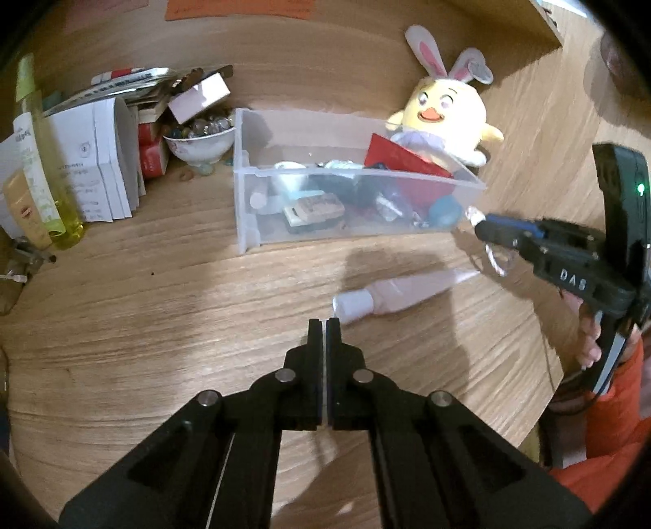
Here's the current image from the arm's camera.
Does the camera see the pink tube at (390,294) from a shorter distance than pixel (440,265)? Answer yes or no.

yes

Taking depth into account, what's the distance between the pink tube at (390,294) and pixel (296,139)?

22.7 cm

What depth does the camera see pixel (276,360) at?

14.9 cm

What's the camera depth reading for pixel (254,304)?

17.4 cm

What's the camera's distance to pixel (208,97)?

22.4 cm

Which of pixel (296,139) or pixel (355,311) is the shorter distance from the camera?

pixel (355,311)

